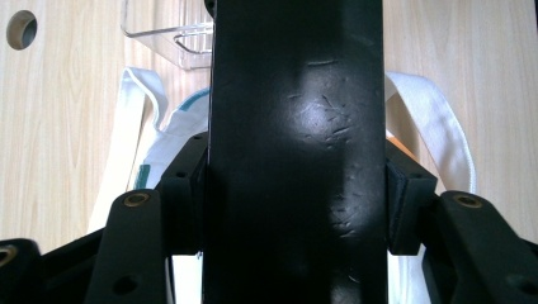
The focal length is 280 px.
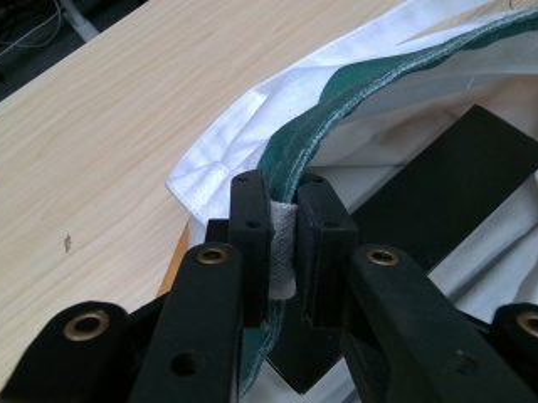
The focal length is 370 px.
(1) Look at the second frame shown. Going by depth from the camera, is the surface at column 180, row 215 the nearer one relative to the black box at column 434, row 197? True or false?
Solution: False
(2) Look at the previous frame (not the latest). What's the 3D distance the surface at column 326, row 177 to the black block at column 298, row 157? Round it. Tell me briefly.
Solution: About 1 centimetre, straight-line.
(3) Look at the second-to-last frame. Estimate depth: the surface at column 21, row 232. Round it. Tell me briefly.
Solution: 31 centimetres.
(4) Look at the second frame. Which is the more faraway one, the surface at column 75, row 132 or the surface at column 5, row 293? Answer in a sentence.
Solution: The surface at column 75, row 132 is further away.
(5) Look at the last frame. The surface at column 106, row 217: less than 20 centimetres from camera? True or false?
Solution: False
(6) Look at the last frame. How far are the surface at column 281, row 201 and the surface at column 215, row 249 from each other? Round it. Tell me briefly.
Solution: Just about 4 centimetres.
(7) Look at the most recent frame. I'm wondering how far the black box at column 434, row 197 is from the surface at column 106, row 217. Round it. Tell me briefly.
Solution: Approximately 24 centimetres.
